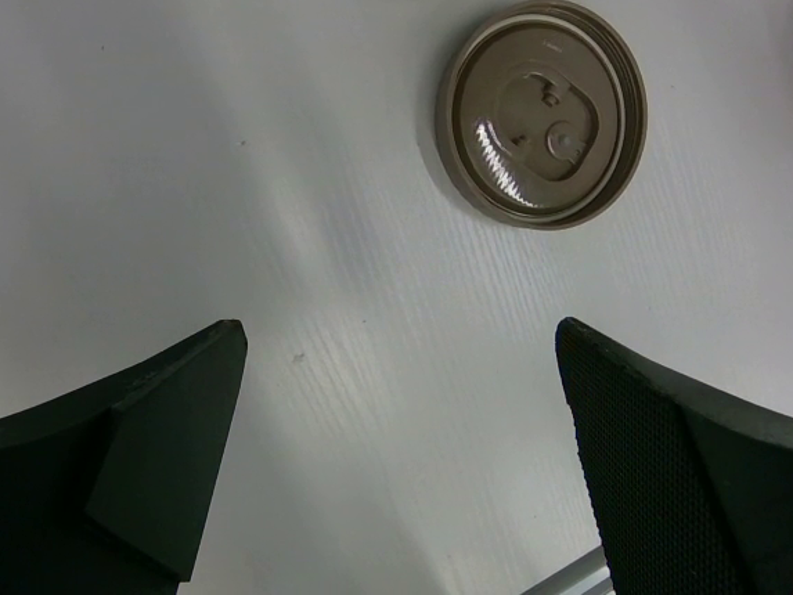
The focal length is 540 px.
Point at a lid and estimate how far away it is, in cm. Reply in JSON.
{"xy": [543, 97], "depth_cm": 28.6}
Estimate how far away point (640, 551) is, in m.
0.10
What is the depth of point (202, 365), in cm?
12.0
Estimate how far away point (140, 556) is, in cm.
9.2
